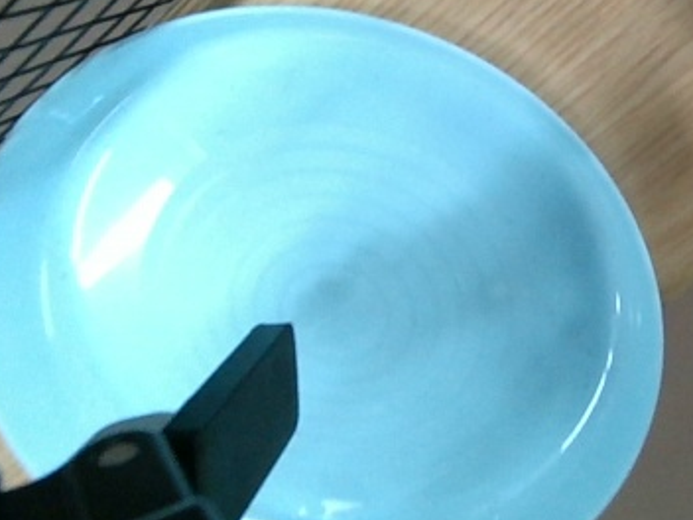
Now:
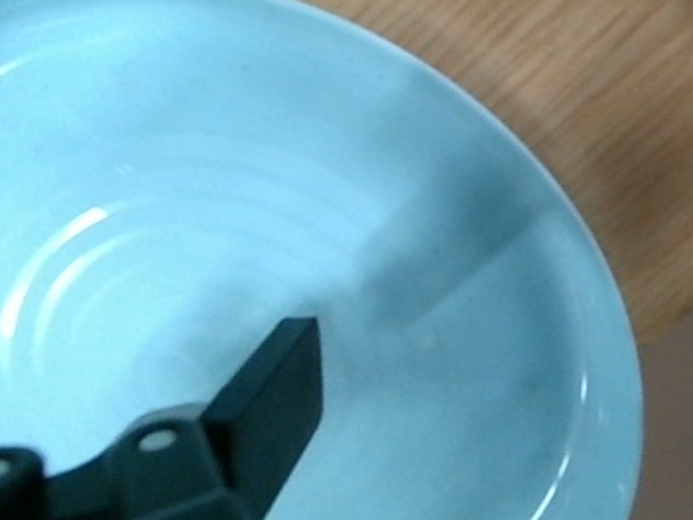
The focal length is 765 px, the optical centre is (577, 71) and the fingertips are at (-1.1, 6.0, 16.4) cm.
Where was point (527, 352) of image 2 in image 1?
[574, 304]
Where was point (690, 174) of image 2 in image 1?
out of view
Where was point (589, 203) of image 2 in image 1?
[628, 189]
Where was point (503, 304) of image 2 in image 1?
[557, 264]
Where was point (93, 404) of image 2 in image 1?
[219, 319]
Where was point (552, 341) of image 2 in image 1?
[593, 297]
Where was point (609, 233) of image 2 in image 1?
[642, 213]
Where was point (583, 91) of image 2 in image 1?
[626, 104]
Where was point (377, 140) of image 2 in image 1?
[472, 135]
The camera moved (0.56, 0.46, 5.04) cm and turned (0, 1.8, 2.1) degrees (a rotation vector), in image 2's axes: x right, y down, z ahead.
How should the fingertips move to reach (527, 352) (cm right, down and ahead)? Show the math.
In image 1: (574, 304)
Lens distortion: small
With the camera's turn undone = (574, 304) rotated by (0, -1.8, -2.1) degrees = (559, 304)
Shift in y = 304 - 352 = -48 px
Pixels from centre = 304 - 71 = 233 px
Depth = (focal length × move down - pixels from centre × move ahead) / shift = (765 × 0.46 - 233 × 5.04) / (-48) = (351.9 - 1174.32) / (-48) = -822.42 / (-48) = 17.1 cm
Right of the camera = (x - centre x) × depth / focal length = (527 - 577) × 17.1 / 765 = -1.1 cm
Down from the camera = (y - centre y) × depth / focal length = (352 - 71) × 17.1 / 765 = 6.3 cm
From the fingertips = (right, down, depth) - fingertips = (-1.1, 6.3, 17.1) - (-1.1, 6.0, 16.4) = (0.0, 0.3, 0.7) cm
Between the fingers? maybe
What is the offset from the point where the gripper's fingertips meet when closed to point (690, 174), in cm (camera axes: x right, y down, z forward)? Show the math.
In image 1: out of view, so can't triangulate
Depth by eye ≈ 16.3 cm
Right of the camera = (x - centre x) × depth / focal length = (690 - 577) × 16.3 / 765 = 2.4 cm
Down from the camera = (y - centre y) × depth / focal length = (174 - 71) × 16.3 / 765 = 2.2 cm
From the fingertips = (right, down, depth) - fingertips = (2.4, 2.2, 16.3) - (-1.1, 6.0, 16.4) = (3.5, -3.8, -0.1) cm
Between the fingers? no
